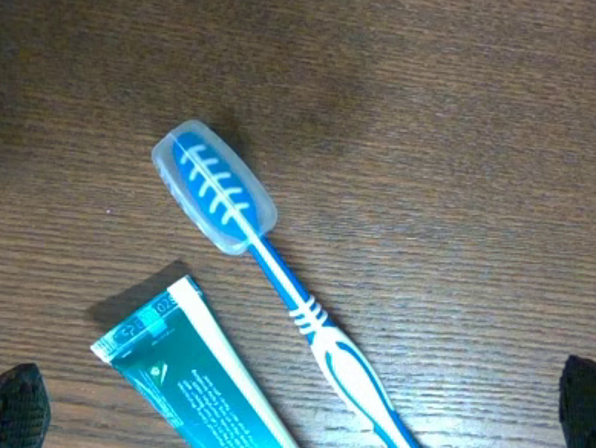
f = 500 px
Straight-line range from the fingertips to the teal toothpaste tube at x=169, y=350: 61 millimeters.
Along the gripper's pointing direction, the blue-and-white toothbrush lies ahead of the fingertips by 47 millimeters.
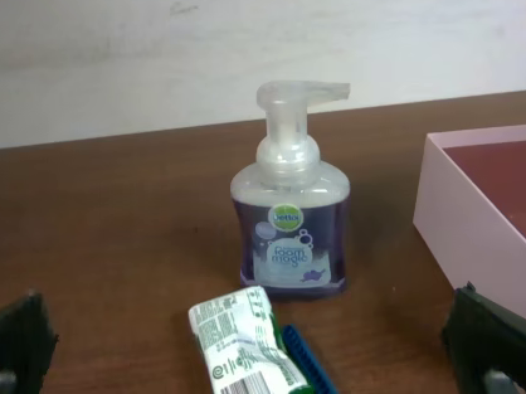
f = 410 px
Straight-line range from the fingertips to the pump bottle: 173 millimeters.
